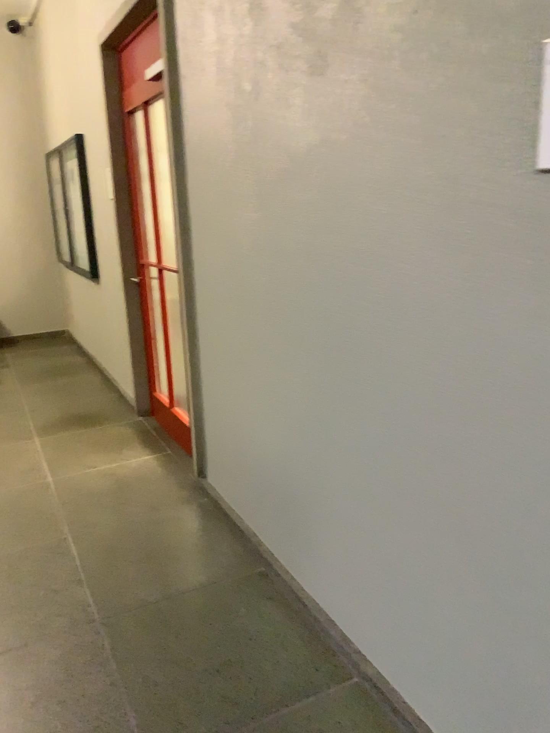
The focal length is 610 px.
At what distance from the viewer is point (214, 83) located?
2.36m

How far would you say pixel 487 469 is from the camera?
1312 mm

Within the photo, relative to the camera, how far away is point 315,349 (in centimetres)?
193

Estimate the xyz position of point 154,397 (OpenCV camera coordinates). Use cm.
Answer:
(-79, 26, 402)

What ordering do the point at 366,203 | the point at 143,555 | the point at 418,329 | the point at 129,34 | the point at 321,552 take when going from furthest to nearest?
the point at 129,34 → the point at 143,555 → the point at 321,552 → the point at 366,203 → the point at 418,329

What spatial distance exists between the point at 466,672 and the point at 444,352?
780 mm

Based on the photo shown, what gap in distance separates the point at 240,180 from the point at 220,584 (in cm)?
156

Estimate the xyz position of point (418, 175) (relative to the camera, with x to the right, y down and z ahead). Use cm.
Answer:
(33, -42, 138)

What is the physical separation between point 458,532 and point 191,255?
1.86m

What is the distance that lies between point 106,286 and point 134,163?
4.15ft

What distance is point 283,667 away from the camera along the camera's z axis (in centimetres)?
196

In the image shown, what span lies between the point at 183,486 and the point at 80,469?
0.66 m

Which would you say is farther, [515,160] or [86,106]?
[86,106]

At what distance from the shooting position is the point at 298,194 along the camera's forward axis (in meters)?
1.88

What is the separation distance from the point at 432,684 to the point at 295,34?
1.85 metres

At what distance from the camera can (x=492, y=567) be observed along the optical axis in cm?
134

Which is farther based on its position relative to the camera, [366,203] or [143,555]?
[143,555]

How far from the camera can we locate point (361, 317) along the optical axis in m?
1.67

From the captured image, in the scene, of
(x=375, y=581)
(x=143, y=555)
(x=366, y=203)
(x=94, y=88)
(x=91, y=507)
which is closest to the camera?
(x=366, y=203)

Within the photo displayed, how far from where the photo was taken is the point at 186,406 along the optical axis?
3355 millimetres

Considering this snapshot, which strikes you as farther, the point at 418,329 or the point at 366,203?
the point at 366,203

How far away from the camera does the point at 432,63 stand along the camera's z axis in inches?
50.6

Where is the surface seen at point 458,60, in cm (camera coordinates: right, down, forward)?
(37, -60, 122)
